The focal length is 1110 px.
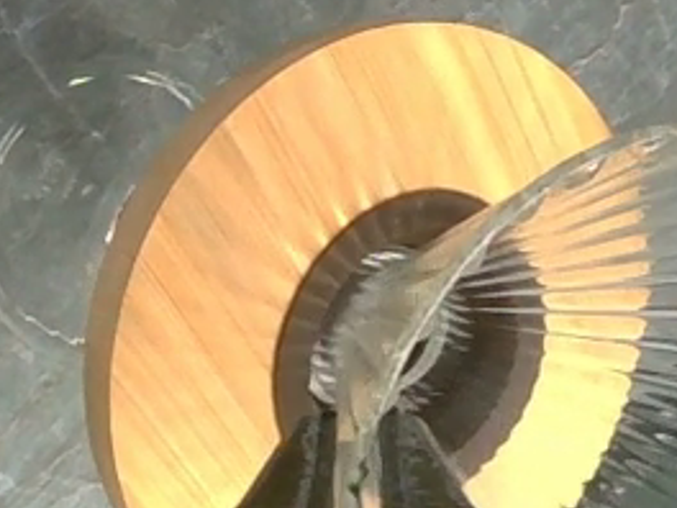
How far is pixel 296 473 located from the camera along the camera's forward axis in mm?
121

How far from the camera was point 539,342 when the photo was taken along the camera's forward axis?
0.643 ft

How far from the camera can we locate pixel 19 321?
12.35 inches

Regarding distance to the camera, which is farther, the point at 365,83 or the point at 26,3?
the point at 26,3

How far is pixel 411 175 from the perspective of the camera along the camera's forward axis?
0.20 m

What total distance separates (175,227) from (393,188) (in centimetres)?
4.1

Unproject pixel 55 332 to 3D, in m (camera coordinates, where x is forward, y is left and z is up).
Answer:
(0.320, 0.081, -0.023)

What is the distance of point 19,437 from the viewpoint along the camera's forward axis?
0.32 metres

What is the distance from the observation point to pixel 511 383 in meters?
0.20

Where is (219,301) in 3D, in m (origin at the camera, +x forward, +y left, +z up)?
(0.179, 0.019, -0.008)

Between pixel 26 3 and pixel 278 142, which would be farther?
pixel 26 3

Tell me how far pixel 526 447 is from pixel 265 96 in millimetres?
82

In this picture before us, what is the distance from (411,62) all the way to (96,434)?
8.1 cm

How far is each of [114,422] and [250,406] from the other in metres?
0.02

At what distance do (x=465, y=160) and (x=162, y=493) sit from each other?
0.08m

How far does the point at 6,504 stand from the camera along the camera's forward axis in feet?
1.06

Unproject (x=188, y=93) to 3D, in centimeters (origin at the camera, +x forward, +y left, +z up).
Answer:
(32.7, 4.3, 4.7)

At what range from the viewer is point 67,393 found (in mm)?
326

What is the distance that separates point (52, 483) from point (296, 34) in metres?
0.15

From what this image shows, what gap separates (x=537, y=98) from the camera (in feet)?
0.68
